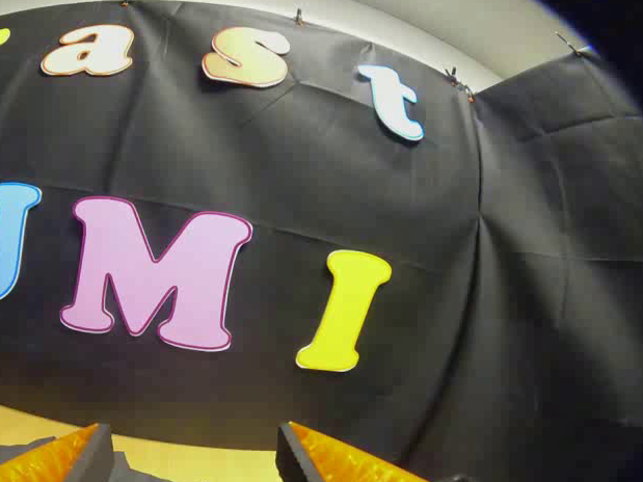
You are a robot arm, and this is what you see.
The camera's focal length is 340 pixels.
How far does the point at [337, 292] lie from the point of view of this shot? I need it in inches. 28.6 in
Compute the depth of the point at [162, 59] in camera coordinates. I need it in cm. 64.4 cm
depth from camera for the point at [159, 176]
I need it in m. 0.604 m
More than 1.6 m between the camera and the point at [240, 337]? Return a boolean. False
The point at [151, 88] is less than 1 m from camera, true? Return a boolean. True
